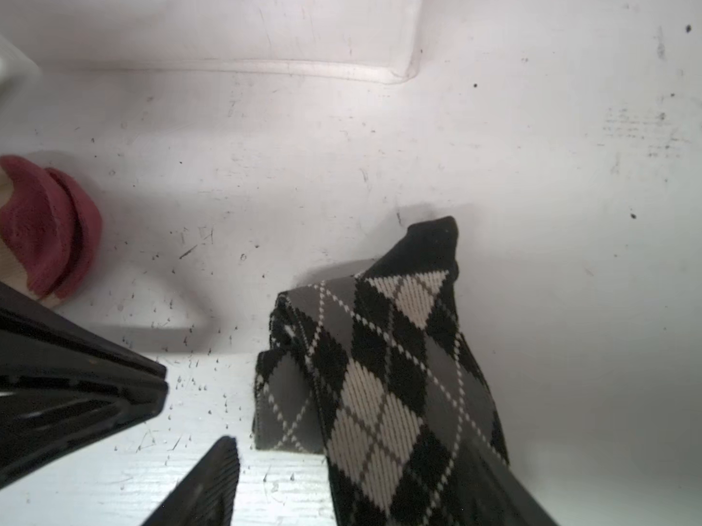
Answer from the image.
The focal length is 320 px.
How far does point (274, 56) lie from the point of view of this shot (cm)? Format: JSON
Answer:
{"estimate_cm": 19.0}
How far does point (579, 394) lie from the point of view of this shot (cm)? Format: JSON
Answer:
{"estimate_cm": 16.3}
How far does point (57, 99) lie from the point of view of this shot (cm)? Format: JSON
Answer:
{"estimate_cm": 19.7}
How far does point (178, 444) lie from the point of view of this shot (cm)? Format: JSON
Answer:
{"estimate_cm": 16.2}
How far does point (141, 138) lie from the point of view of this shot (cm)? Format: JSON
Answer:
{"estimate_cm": 19.1}
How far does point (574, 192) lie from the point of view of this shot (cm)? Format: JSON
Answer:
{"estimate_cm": 18.2}
